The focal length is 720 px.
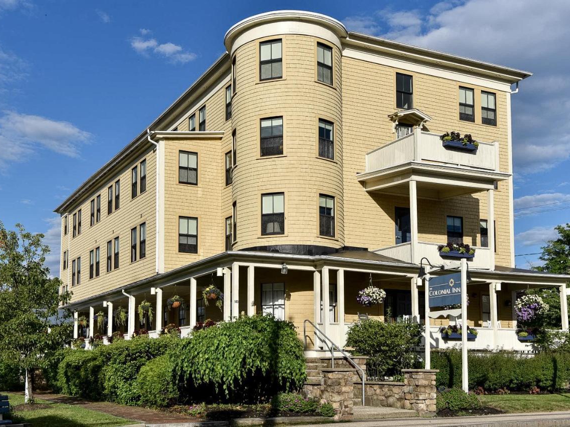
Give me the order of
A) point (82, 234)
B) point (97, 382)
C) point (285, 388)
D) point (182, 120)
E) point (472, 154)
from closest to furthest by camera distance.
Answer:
point (285, 388)
point (97, 382)
point (472, 154)
point (182, 120)
point (82, 234)

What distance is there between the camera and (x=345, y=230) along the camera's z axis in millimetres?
29421

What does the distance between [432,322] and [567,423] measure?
10594mm

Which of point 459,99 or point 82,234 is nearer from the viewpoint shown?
point 459,99

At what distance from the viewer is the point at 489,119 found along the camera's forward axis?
34678mm

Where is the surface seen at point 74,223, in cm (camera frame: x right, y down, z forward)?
(-1429, 70, 4865)

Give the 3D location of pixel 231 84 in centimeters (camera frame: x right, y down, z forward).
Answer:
(-229, -556, 3096)

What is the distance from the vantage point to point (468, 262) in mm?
29181

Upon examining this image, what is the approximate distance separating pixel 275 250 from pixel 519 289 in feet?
41.1

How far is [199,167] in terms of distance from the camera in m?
32.3

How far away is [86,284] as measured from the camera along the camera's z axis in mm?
43988

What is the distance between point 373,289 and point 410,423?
10139 millimetres

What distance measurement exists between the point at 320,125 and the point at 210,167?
20.0ft

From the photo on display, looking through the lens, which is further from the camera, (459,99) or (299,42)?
(459,99)

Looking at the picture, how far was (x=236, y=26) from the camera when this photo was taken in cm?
2973

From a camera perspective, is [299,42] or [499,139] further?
[499,139]

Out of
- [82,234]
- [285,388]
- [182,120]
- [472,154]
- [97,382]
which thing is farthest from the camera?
[82,234]

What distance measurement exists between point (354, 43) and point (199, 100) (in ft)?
29.8

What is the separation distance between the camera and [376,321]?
24.4m

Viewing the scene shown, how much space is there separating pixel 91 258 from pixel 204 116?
13569 mm

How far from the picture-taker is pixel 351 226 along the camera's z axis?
29721 mm

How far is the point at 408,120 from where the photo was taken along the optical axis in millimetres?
31940

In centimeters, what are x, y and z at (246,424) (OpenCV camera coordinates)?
(-87, 485, 1644)
